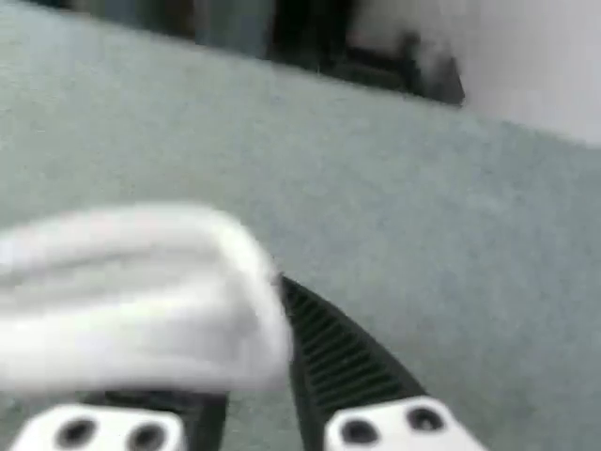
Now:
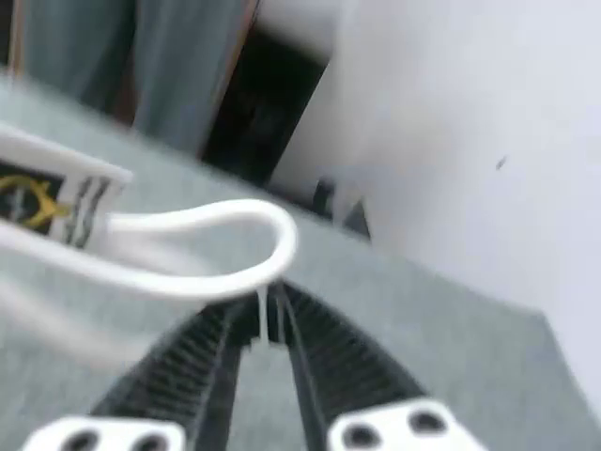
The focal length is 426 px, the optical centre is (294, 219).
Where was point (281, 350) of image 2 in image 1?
[356, 240]
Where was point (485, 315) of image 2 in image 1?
[592, 169]
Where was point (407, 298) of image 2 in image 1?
[495, 165]
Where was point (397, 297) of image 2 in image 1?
[484, 166]
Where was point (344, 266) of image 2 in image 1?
[421, 141]
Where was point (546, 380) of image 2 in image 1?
out of view
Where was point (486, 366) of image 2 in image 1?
[588, 228]
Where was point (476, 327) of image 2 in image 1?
[580, 185]
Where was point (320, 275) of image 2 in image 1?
[394, 156]
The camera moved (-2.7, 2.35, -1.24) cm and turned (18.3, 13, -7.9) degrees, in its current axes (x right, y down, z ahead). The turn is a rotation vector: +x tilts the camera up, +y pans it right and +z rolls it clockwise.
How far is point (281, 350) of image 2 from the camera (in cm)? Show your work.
Same point in image 1: (356, 240)
Lens distortion: small
Corrected for the turn = (356, 240) rotated by (-18.3, -13, 7.9) degrees = (246, 385)
Parallax in x = 246 - 281 = -35 px
Pixels from centre = 246 - 294 = -48 px
Depth = (focal length * move right - pixels from centre * move ahead) / parallax = (426 * (-2.7) - (-48) * (-1.24)) / (-35) = (-1150.2 - 59.52) / (-35) = -1209.72 / (-35) = 34.6 cm
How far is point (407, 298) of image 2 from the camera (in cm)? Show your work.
Same point in image 1: (495, 165)
Lens distortion: small
Corrected for the turn = (495, 165) rotated by (-18.3, -13, 7.9) degrees = (385, 322)
Parallax in y = 322 - 298 = 24 px
Pixels from centre = 322 - 219 = 103 px
Depth = (focal length * move down - pixels from centre * move ahead) / parallax = (426 * 2.35 - 103 * (-1.24)) / 24 = (1001.1 - (-127.72)) / 24 = 1128.82 / 24 = 47.0 cm
